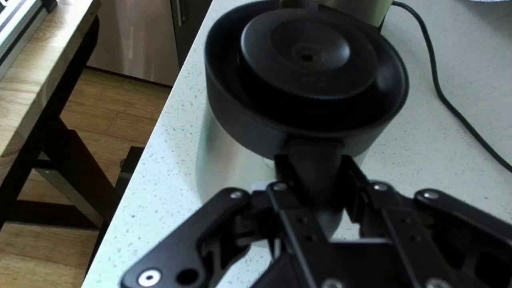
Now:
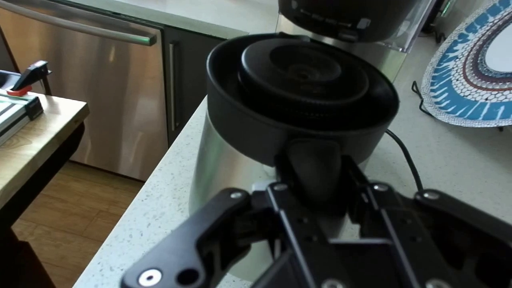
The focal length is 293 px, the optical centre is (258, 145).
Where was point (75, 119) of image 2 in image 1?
[90, 11]
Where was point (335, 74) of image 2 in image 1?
moved
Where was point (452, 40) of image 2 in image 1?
out of view
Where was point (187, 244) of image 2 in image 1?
on the gripper
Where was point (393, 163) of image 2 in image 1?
[409, 41]
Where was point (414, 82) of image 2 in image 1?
out of view
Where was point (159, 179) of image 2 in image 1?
[196, 59]
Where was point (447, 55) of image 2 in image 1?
out of view
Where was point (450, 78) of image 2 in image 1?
out of view
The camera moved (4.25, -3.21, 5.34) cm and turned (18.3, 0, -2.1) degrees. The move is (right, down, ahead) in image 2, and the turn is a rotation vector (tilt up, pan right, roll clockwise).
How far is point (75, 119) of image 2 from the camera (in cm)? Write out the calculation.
Same point in image 1: (90, 11)
Lens distortion: small
Corrected for the turn = (90, 11) rotated by (-18.3, 0, 2.1) degrees = (108, 107)
Parallax in x = 108 - 75 = 33 px
Pixels from centre = 108 - 258 = -150 px
Depth = (focal length * move right - pixels from centre * move ahead) / parallax = (293 * 4.25 - (-150) * 5.34) / 33 = (1245.25 - (-801)) / 33 = 2046.25 / 33 = 62.0 cm
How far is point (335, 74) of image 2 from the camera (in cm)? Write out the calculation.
Same point in image 1: it moved, so can't triangulate
Depth: about 17.2 cm
